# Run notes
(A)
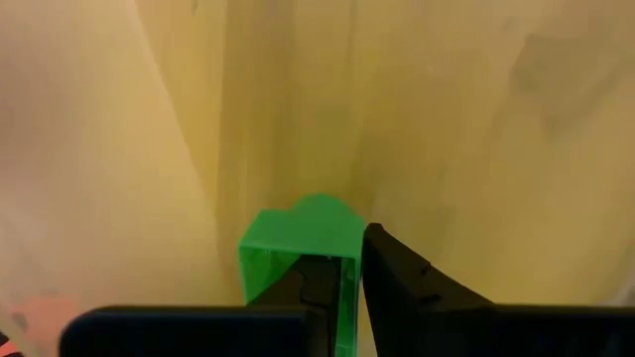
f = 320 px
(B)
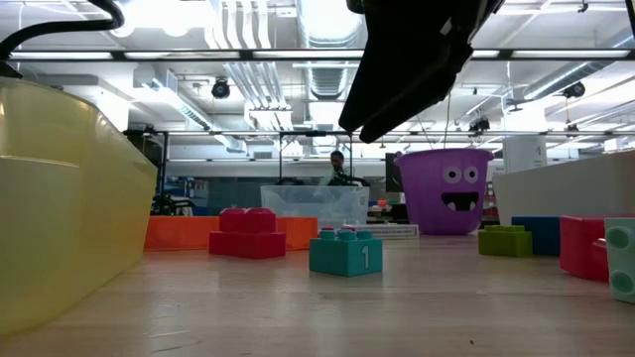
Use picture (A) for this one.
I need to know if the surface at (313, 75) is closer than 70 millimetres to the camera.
no
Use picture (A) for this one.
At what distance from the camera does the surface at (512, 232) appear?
about 131 millimetres
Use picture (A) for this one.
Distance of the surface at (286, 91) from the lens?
about 103 millimetres
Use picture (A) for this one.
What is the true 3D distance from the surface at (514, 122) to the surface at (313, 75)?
about 71 millimetres
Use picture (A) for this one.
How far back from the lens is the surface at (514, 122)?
about 110 millimetres
